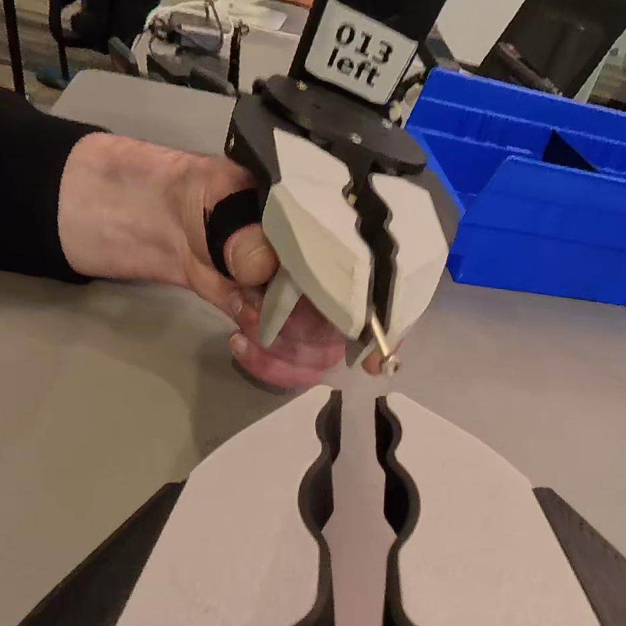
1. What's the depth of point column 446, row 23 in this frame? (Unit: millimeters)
4775
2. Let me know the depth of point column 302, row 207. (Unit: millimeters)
170
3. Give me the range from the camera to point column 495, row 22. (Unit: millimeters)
4849
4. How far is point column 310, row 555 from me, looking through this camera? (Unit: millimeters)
75
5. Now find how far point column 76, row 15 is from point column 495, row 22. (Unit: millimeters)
3689
